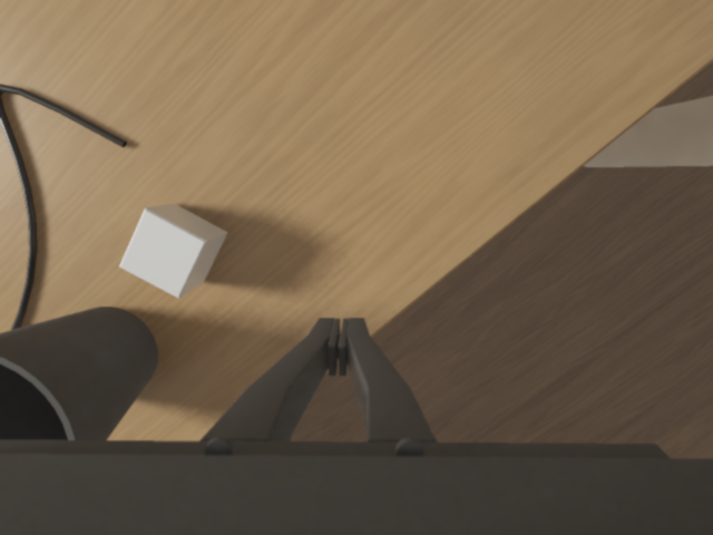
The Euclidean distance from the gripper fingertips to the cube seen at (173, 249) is 12.7cm.
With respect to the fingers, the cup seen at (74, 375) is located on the left.
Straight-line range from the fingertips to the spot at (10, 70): 25.8cm.
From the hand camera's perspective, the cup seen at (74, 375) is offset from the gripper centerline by 3.6cm down.
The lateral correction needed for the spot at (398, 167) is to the right.
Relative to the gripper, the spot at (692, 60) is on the right.
